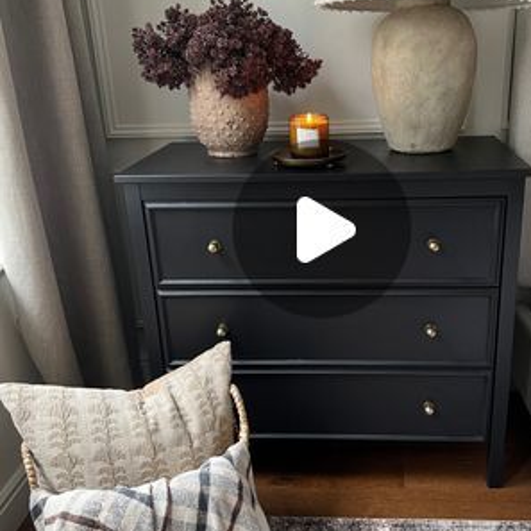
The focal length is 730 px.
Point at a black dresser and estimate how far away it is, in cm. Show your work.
Pixel: (345, 303)
Endpoints: (127, 238), (510, 328)
Size in the image = √((510 − 127)² + (328 − 238)²) = 393 px
Real size ≈ 108.1 cm
Distance from the camera = focal length × real size / size in the image = 730 × 108.1 / 393 = 200.8 cm
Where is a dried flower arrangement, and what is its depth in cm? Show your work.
Pixel: (224, 49)
Endpoints: (134, 40), (320, 61)
Size in the image = √((320 − 134)² + (61 − 40)²) = 187 px
Real size ≈ 50.0 cm
Distance from the camera = focal length × real size / size in the image = 730 × 50.0 / 187 = 195.2 cm
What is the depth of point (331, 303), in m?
2.03
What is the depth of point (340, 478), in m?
2.28
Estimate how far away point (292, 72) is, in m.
2.02
